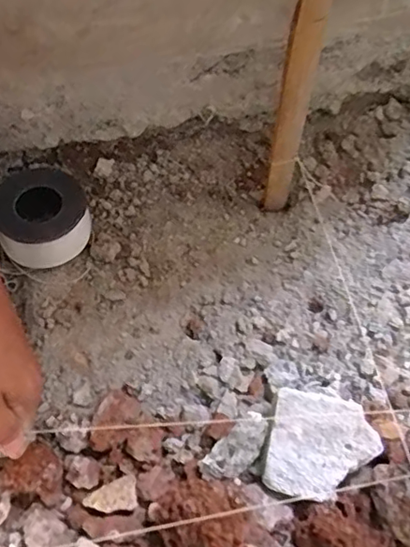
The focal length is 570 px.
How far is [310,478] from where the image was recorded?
0.45m

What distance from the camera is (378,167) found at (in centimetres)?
59.7

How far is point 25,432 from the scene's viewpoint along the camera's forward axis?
417 mm

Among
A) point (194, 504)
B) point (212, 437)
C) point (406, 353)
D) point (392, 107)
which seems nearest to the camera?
point (194, 504)

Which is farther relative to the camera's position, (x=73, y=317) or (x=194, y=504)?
(x=73, y=317)

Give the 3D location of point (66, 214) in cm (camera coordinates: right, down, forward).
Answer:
(-12.3, -5.3, 49.5)

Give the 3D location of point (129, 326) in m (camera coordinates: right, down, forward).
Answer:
(-0.068, 0.046, 0.508)

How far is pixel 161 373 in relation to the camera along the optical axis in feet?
1.62

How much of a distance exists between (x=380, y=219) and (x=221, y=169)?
0.16 m

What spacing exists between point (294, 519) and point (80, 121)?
1.246ft

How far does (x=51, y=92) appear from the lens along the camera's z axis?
0.48 m

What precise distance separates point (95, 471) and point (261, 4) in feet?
1.30

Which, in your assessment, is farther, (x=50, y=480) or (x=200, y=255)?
(x=200, y=255)

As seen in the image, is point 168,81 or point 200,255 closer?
point 168,81

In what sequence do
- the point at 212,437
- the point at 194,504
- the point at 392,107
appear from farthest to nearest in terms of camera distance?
the point at 392,107 → the point at 212,437 → the point at 194,504

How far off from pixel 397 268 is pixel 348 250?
46 millimetres

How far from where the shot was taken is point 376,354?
0.53m

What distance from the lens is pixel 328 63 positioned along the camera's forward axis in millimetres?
532

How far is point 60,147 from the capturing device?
0.56 meters

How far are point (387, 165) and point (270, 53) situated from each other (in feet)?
0.58

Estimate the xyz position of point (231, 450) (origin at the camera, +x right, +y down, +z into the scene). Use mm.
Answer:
(19, 133, 451)

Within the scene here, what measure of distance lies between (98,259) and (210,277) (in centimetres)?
10.7

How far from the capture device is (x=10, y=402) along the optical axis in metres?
0.41
